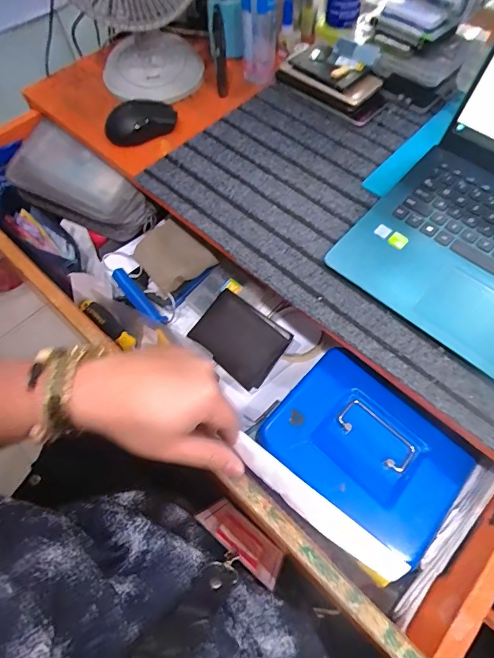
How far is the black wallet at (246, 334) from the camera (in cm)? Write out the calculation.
Edge pixels: (204, 312), (273, 368)
Actual size: about 12.1 cm
Apparent size = sqrt((273 - 204)^2 + (368 - 312)^2) = 89 px
Focal length: about 400 px
Distance from the camera = focal length * actual size / apparent size = 400 * 12.1 / 89 = 54.4 cm
